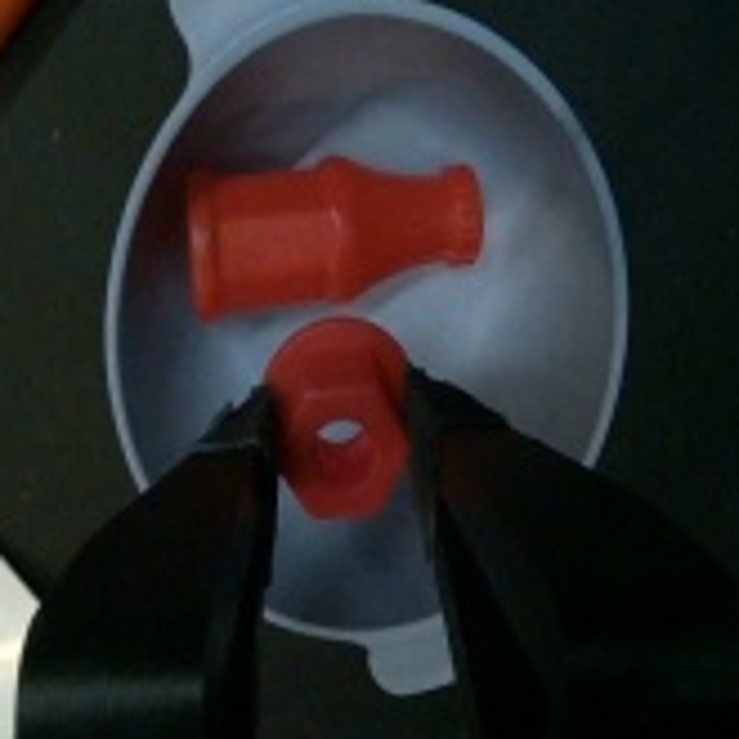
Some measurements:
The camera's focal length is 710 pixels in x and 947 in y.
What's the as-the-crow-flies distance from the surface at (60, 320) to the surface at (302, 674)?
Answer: 12.7 cm
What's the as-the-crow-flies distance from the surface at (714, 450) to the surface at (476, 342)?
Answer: 9.6 cm
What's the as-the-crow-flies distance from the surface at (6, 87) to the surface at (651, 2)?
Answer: 17.9 cm
